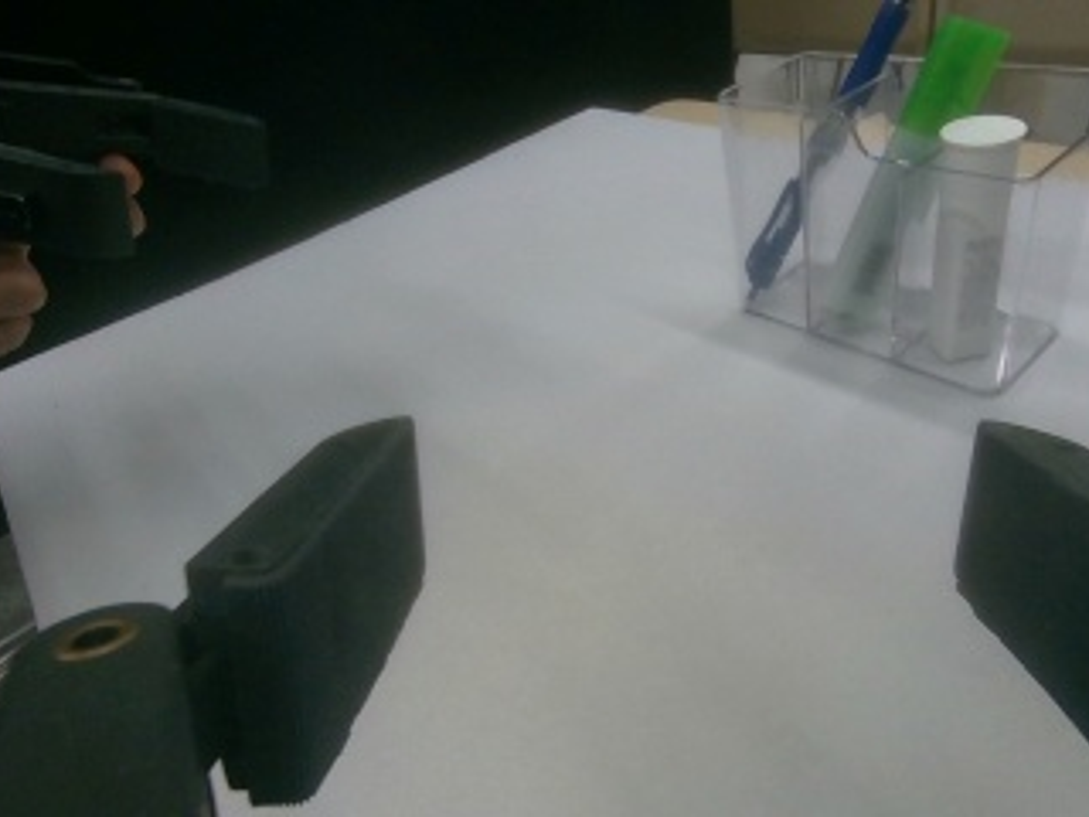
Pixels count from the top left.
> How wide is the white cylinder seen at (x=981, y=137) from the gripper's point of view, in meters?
Around 0.020 m.
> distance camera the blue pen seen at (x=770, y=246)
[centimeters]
Around 31.9 cm.
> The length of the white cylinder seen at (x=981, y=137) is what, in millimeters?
Around 84 mm.
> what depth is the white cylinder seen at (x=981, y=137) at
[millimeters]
Around 245 mm.
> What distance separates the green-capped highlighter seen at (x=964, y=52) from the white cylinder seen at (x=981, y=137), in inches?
Around 1.5 in.
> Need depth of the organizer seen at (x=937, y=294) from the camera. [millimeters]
Around 269 mm.
